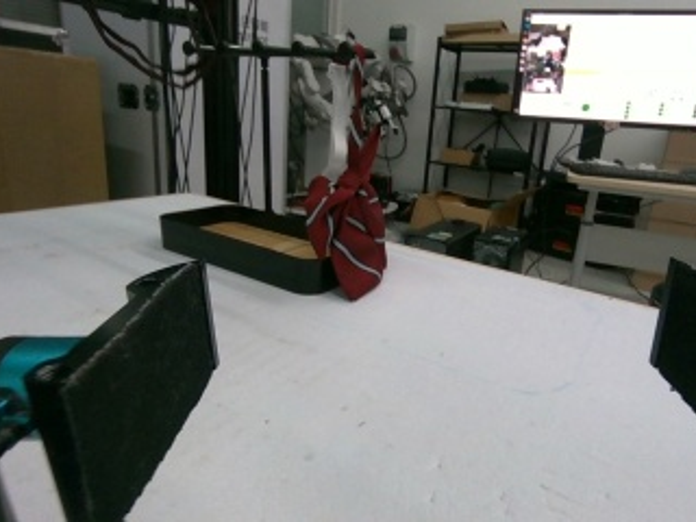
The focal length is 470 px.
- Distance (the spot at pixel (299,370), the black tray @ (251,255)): 15 cm.
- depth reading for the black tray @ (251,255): 40 cm.
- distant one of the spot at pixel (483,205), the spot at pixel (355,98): The spot at pixel (483,205).
